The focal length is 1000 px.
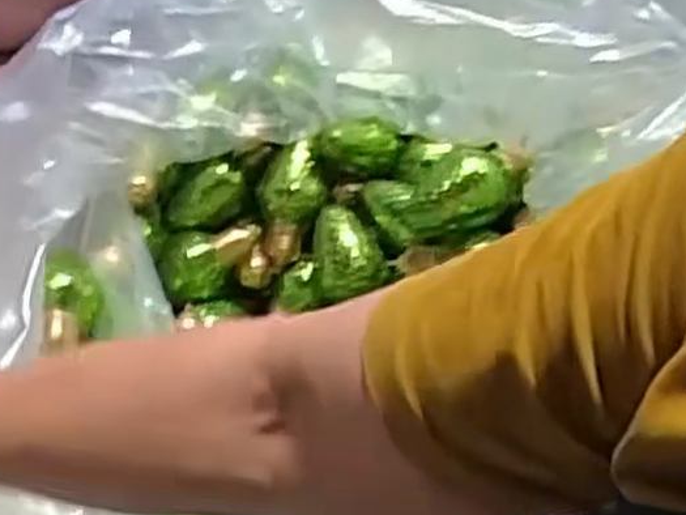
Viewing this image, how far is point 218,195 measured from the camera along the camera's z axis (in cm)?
74.1

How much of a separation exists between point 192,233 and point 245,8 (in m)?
0.18

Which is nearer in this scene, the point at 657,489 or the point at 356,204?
the point at 657,489

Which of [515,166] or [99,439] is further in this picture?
[515,166]

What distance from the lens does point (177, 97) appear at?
68.5 cm

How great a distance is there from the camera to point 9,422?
1.274 ft

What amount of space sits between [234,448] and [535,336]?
138 mm

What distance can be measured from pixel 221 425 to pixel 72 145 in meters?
0.33

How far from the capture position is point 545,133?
65.5cm

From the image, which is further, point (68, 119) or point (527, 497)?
point (68, 119)

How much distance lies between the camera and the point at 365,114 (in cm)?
71.2

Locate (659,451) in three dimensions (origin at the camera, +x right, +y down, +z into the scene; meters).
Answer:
(0.067, 0.041, 0.221)

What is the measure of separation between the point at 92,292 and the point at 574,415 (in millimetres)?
413

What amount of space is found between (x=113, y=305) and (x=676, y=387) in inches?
17.82

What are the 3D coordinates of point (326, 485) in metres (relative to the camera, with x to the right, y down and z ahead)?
(-0.006, 0.080, 0.353)

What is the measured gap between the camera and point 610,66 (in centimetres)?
57.3

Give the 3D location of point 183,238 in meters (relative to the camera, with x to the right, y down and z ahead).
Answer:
(-0.115, -0.014, 0.714)

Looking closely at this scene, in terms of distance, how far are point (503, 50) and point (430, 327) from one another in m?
0.32

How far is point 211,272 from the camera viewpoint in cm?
70.5

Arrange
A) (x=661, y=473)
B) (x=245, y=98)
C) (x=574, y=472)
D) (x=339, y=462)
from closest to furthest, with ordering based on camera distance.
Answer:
(x=661, y=473) < (x=574, y=472) < (x=339, y=462) < (x=245, y=98)

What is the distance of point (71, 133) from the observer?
24.94 inches

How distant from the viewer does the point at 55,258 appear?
24.58 inches

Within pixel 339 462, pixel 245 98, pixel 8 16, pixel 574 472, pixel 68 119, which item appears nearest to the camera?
pixel 574 472
